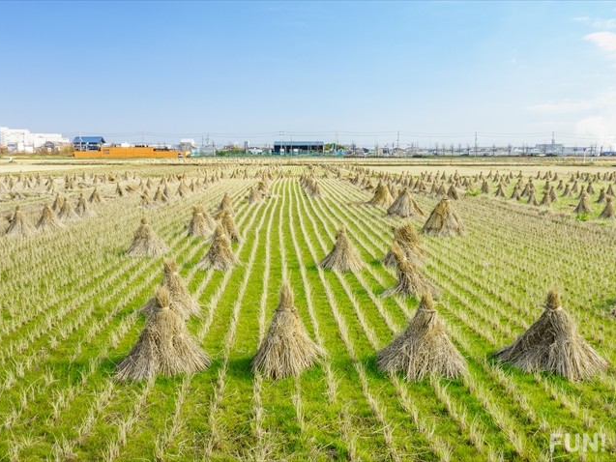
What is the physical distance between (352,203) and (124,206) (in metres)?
12.0

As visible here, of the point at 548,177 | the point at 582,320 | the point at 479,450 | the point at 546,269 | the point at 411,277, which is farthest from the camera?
the point at 548,177

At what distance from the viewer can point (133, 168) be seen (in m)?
59.3

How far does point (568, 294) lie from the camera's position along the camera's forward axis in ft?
30.3

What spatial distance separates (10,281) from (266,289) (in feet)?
19.3

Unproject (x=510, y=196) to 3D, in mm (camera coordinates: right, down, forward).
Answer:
(12509, -2132, 28681)

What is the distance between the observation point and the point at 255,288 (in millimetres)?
9662

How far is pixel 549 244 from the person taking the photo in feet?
46.4

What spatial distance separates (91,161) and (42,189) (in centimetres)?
4827

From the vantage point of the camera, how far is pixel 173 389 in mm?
5575

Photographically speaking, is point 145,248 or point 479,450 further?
point 145,248

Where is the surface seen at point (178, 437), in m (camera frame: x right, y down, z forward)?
(-1.35, 2.15, 4.66)

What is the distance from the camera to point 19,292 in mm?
9254

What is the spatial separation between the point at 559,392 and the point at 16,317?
336 inches

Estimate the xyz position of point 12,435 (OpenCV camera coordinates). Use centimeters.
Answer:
(-308, 213, 458)

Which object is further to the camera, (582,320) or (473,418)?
(582,320)

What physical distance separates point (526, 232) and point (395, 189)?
10277 mm

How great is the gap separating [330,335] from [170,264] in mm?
3022

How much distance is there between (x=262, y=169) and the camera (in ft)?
182

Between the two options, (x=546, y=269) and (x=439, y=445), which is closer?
(x=439, y=445)

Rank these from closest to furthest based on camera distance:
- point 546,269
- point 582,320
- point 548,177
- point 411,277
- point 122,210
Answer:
point 582,320 → point 411,277 → point 546,269 → point 122,210 → point 548,177

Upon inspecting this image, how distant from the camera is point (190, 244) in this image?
14.0m

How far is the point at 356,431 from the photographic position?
479 centimetres
